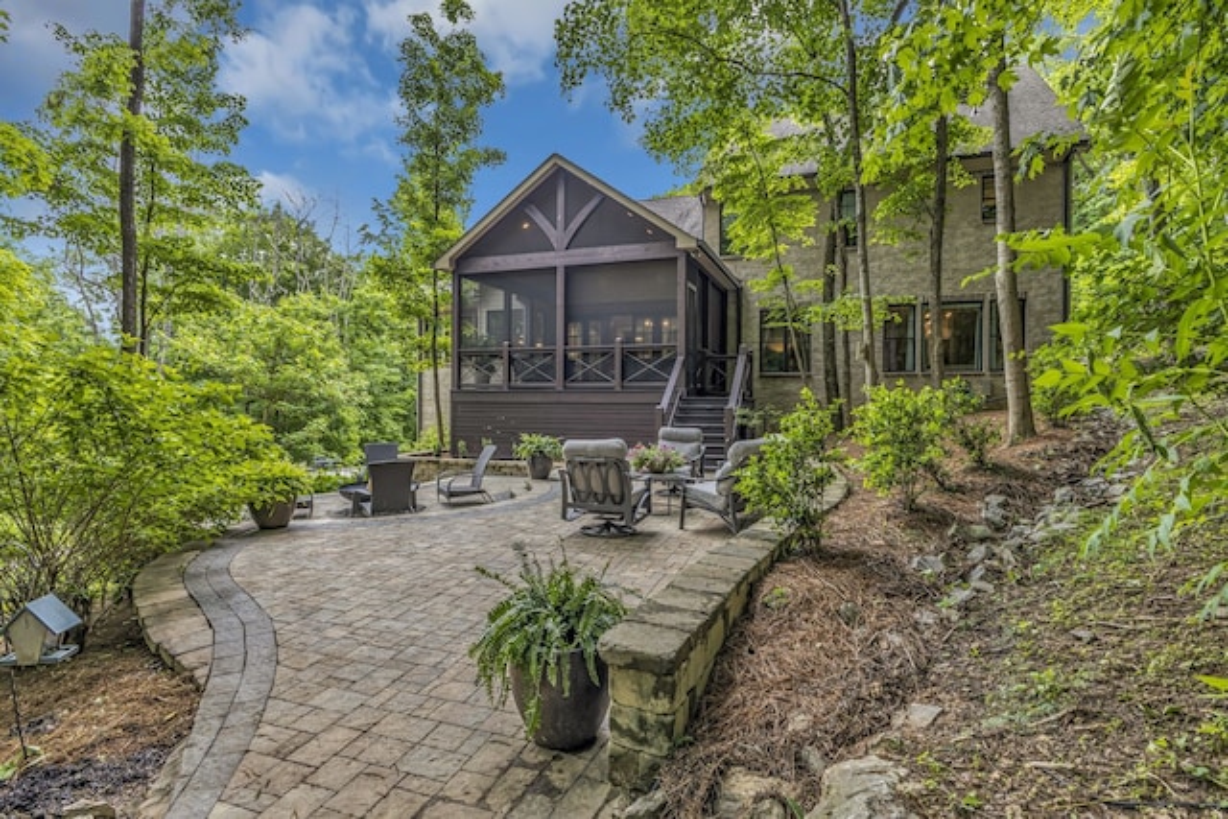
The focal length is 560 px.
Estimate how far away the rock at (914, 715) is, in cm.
199.1
